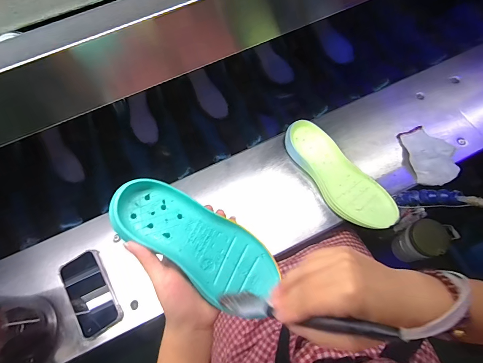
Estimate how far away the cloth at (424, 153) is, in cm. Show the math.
Edge pixels: (397, 135), (457, 176)
True size across the view ≈ 16.0 cm
Size in pixels = √((457 − 397)² + (176 − 135)²) = 73 px
Focal length ≈ 300 px
Distance from the camera = focal length × true size / size in pixels = 300 × 16.0 / 73 = 65.8 cm
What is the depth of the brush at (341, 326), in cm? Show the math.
Edge pixels: (219, 300), (400, 335)
True size across the view ≈ 16.5 cm
Size in pixels = √((400 − 219)² + (335 − 300)²) = 184 px
Distance from the camera = focal length × true size / size in pixels = 300 × 16.5 / 184 = 26.9 cm
